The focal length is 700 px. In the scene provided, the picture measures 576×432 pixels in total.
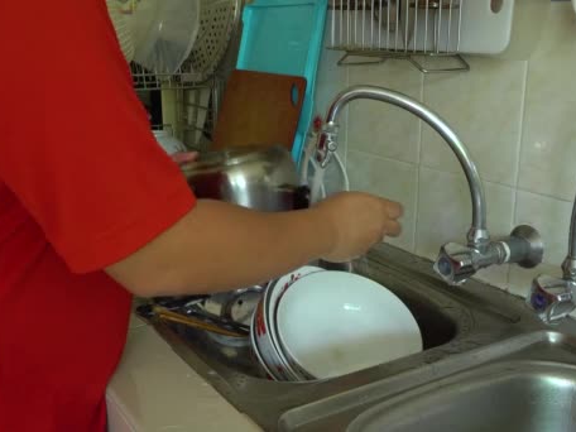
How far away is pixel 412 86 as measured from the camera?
1.08 m

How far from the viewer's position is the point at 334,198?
2.51ft

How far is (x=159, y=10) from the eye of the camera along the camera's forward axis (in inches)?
60.9

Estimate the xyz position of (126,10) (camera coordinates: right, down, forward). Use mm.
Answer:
(-357, -455, 1542)

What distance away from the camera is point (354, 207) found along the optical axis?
2.50 feet

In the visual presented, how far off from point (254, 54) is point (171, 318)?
0.68m

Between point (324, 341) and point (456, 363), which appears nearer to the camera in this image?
point (456, 363)

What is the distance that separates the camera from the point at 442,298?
101 cm

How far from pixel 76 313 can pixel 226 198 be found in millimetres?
343

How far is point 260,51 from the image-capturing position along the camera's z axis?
4.67 ft

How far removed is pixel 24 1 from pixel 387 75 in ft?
2.43

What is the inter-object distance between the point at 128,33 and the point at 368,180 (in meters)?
0.69

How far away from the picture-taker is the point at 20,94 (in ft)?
1.52

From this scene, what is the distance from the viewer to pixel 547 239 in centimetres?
89

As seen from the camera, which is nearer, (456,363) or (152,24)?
(456,363)

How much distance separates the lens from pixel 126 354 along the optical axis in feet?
2.81

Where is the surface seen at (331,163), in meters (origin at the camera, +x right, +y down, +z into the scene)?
(0.08, -0.10, 1.30)

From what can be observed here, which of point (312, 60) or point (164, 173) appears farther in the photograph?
point (312, 60)

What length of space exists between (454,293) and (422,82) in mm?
320

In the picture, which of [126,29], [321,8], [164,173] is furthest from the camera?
[126,29]

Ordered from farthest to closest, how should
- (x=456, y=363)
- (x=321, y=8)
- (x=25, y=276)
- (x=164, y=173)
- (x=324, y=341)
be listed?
(x=321, y=8) → (x=324, y=341) → (x=456, y=363) → (x=25, y=276) → (x=164, y=173)

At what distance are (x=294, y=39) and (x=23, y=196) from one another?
0.91 m

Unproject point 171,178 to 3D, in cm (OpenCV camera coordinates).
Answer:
(-9, -3, 52)
